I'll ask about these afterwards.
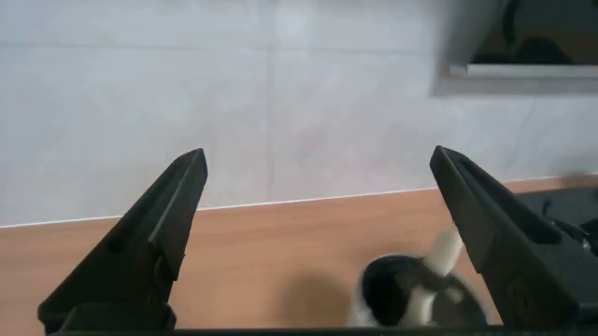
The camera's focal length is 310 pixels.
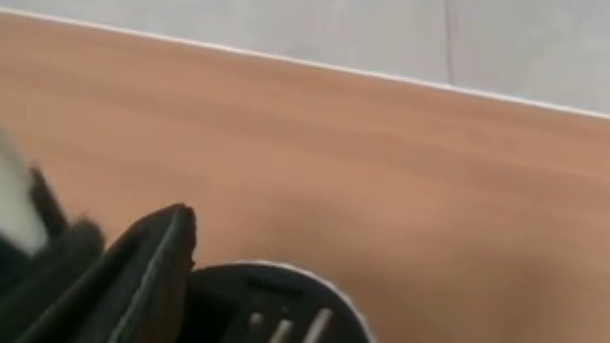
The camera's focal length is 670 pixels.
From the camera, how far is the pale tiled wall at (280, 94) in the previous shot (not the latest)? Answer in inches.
28.5 in
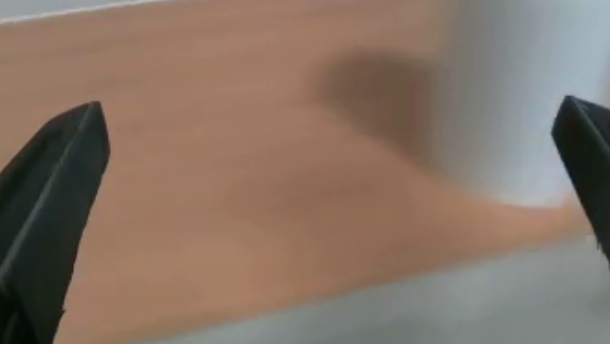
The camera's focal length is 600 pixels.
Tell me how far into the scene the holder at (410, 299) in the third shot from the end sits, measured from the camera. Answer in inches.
14.0 in
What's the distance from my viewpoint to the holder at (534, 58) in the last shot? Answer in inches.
17.7 in
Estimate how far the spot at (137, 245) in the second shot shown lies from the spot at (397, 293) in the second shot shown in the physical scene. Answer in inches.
18.4 in
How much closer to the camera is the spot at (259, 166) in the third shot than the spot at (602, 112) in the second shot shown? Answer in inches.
3.6 in
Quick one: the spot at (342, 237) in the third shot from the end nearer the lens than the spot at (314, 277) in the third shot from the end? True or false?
False
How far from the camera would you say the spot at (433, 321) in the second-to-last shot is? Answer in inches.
20.7 in
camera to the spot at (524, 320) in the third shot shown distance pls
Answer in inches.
25.5 in
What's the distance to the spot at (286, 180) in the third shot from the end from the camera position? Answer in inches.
33.2 in
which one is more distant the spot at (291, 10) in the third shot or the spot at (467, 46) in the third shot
The spot at (291, 10) in the third shot
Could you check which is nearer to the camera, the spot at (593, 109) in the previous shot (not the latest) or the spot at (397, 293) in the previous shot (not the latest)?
The spot at (397, 293) in the previous shot (not the latest)
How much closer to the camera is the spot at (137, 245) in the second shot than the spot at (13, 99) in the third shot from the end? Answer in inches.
18.9 in
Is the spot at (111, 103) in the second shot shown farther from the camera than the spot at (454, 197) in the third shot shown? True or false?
True
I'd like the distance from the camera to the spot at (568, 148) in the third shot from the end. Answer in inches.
43.9 in
